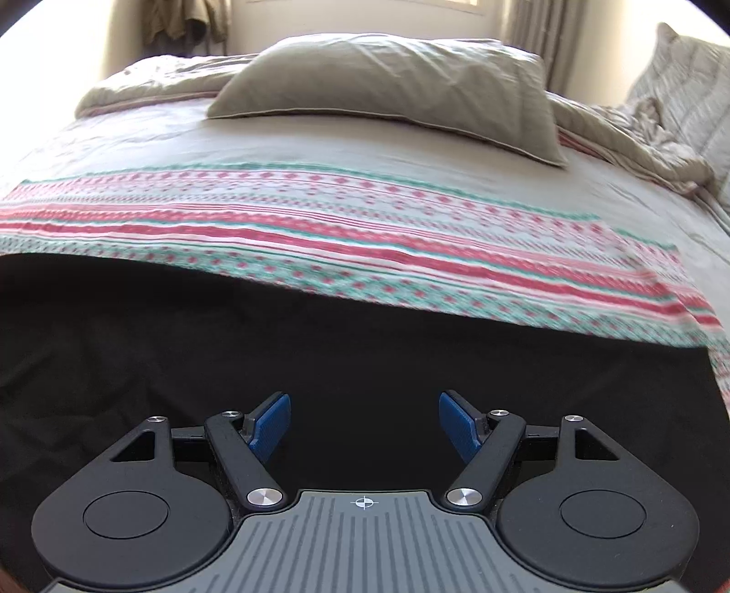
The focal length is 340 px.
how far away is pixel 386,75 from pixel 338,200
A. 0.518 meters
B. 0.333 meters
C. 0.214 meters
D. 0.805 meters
B.
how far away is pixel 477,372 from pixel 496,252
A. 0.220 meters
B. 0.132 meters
B.
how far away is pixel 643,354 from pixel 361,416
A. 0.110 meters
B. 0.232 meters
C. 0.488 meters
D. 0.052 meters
B.
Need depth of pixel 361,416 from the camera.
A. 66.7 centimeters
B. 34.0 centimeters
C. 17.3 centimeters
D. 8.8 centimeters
C.
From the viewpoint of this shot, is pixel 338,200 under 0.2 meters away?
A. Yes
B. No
B.
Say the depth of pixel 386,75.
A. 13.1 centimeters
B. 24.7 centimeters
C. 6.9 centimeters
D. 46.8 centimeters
D.
